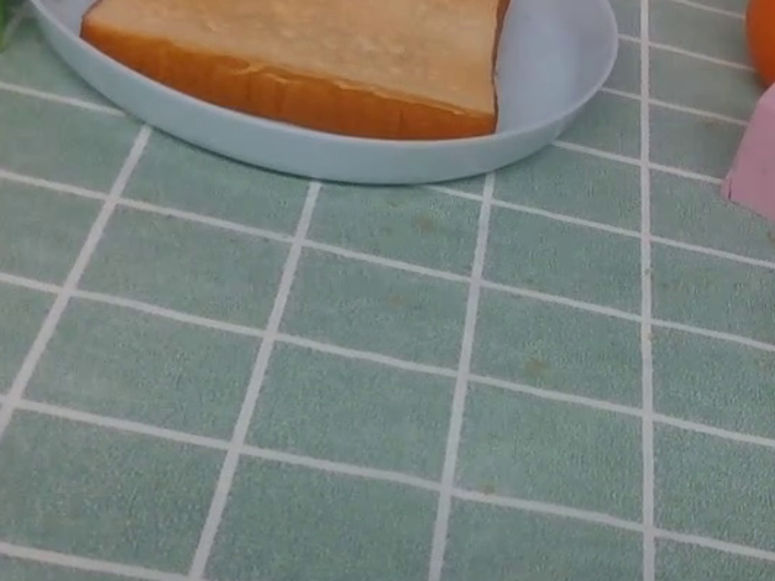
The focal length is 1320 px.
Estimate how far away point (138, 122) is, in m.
0.387
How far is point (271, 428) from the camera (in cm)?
31.9
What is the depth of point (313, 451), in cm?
31.6
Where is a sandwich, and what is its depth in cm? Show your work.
Position in the image: (320, 34)
Edges: (87, 40), (497, 40)
Span in pixels = 497 - 87 = 410 px
Physical span ≈ 12.2 cm
Distance = focal length * physical span / span in pixels = 1320 * 12.2 / 410 = 39.3 cm
